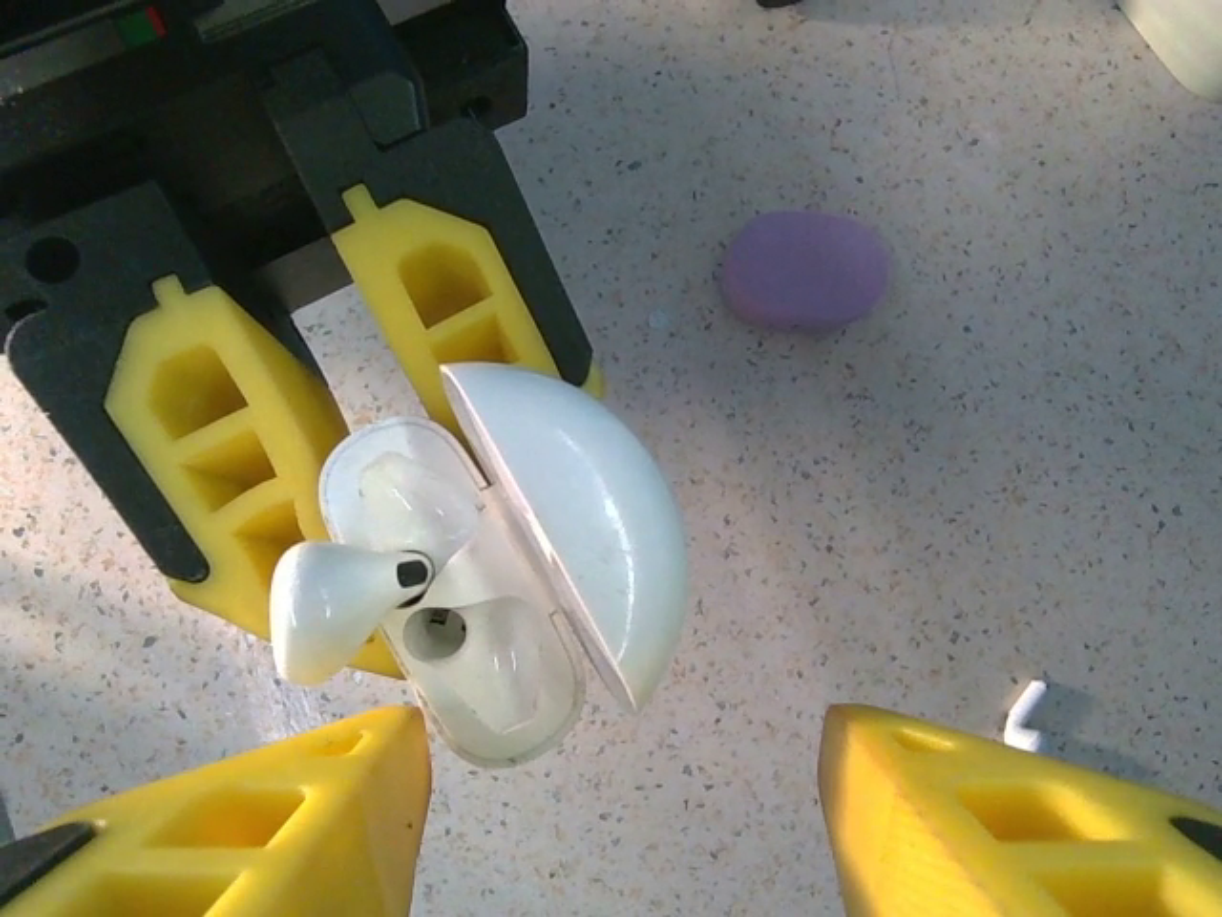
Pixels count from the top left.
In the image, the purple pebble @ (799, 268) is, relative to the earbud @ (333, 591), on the right.
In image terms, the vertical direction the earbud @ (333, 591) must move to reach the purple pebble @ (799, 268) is up.
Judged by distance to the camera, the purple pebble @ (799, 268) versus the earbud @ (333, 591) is farther.
